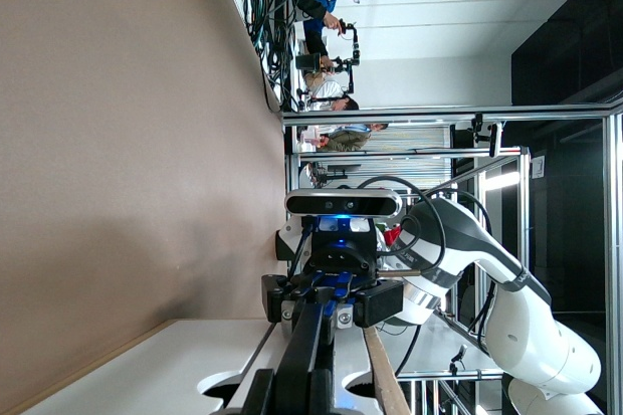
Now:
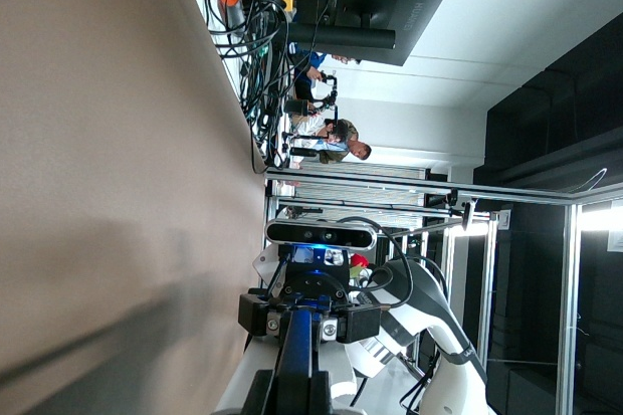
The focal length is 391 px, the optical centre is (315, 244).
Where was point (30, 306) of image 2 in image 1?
[35, 88]
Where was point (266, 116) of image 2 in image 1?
[276, 53]
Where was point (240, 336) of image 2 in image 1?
hidden
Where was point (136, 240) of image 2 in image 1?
[145, 96]
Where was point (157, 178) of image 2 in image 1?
[161, 44]
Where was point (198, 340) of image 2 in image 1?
[226, 247]
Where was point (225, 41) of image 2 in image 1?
out of view
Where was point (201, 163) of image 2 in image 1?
[209, 61]
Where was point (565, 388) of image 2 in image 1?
[615, 314]
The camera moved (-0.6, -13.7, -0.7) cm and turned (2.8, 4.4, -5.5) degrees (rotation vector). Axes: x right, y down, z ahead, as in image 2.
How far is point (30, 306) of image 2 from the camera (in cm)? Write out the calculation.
In image 1: (35, 88)
Lens distortion: small
Corrected for the turn = (35, 88) rotated by (-2.8, -4.4, 5.5) degrees = (10, 73)
Shift in y = 73 - 306 = -233 px
Pixels from centre = 73 - 244 = -171 px
Depth = (focal length * move down - pixels from centre * move ahead) / shift = (391 * (-13.7) - (-171) * (-0.7)) / (-233) = (-5356.7 - 119.7) / (-233) = -5476.4 / (-233) = 23.5 cm
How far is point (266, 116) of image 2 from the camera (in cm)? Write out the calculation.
In image 1: (276, 53)
Lens distortion: small
Corrected for the turn = (276, 53) rotated by (-2.8, -4.4, 5.5) degrees = (264, 70)
Shift in y = 70 - 116 = -46 px
Pixels from centre = 70 - 244 = -174 px
Depth = (focal length * move down - pixels from centre * move ahead) / shift = (391 * (-13.7) - (-174) * (-0.7)) / (-46) = (-5356.7 - 121.8) / (-46) = -5478.5 / (-46) = 119.1 cm
